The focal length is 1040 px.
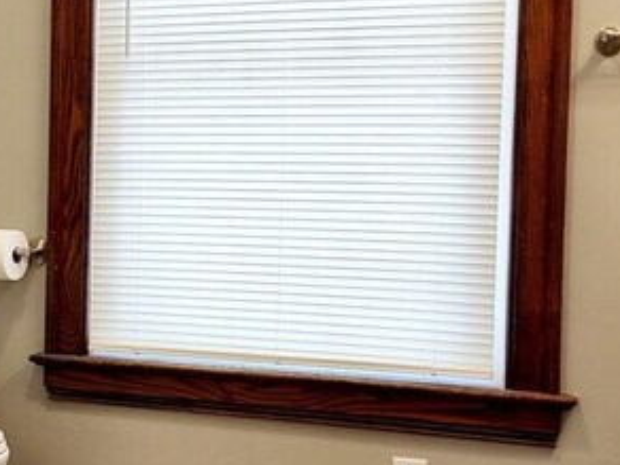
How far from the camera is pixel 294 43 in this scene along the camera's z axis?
2323 mm

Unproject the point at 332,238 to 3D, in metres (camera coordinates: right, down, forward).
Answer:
(0.05, 0.01, 2.32)

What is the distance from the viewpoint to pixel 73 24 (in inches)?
95.5

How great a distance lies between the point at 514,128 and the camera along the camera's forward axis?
2167 mm

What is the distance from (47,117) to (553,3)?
1.18m

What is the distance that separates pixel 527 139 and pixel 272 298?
661 millimetres

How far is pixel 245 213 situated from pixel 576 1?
84 cm

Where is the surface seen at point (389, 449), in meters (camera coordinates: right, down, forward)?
(0.17, 0.47, 2.27)

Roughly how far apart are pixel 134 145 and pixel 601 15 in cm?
107

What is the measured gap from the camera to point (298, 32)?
7.61 ft

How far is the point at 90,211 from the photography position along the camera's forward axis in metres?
2.45

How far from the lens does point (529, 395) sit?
216 cm

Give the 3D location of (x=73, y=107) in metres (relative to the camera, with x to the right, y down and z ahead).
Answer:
(-0.56, -0.30, 2.43)

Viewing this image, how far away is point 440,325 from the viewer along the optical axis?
2257mm

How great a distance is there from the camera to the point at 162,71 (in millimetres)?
2413

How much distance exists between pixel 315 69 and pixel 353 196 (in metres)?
0.30

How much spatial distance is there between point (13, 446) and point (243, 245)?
77 centimetres

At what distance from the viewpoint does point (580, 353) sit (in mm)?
2161
